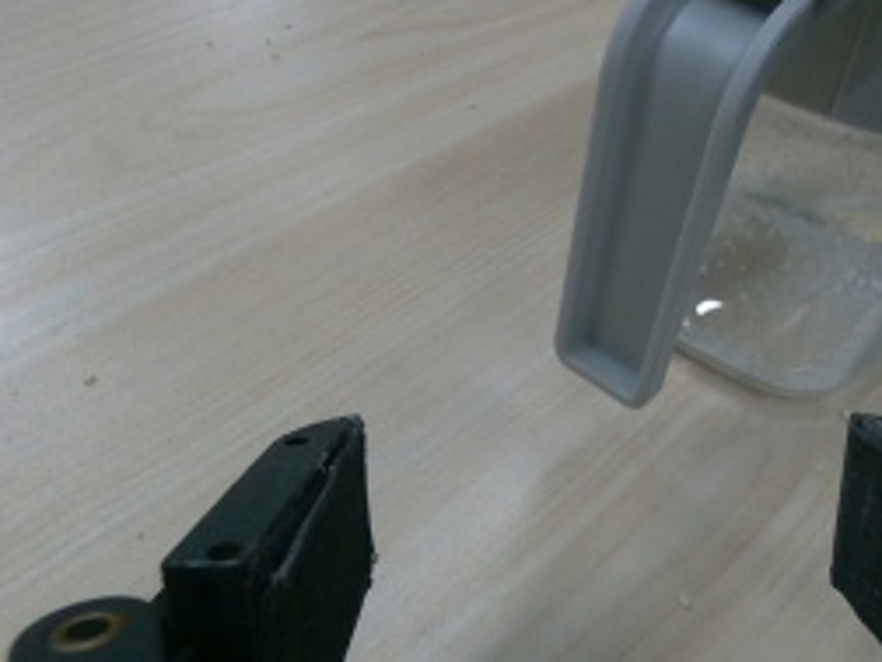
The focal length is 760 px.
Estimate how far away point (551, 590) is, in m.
0.145
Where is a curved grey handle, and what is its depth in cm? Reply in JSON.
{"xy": [691, 50], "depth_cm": 10.6}
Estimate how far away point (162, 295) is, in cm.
18.6
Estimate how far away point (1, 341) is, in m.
0.173
